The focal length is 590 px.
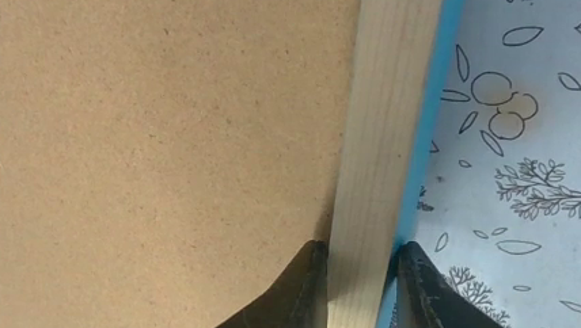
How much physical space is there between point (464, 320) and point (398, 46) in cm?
5.3

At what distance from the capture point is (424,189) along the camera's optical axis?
6.06 inches

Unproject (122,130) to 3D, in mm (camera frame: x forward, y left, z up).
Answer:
(175, 47, 9)

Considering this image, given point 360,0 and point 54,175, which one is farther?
point 54,175

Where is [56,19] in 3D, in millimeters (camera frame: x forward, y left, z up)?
(166, 61, 38)

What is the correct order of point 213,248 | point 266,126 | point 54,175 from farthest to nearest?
point 54,175, point 213,248, point 266,126

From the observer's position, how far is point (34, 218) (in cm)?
22.3

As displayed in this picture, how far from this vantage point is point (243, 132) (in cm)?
15.2

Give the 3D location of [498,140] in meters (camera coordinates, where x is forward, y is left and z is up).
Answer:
(0.138, -0.051, 0.006)

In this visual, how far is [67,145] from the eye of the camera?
0.191m

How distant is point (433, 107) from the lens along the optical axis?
0.417 feet

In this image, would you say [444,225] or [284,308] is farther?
[444,225]

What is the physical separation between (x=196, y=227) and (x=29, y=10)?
74 mm

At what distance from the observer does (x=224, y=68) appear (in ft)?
0.476

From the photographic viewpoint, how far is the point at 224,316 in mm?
195

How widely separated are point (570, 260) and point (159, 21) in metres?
0.120

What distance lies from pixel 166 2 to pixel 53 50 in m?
0.046

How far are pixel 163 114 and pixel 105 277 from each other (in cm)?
8.4

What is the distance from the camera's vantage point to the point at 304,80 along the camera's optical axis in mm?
135

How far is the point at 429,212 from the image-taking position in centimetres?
15.7

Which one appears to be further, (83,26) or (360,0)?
(83,26)

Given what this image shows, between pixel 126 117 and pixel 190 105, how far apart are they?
25 millimetres

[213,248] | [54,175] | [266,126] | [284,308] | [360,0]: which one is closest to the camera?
[284,308]
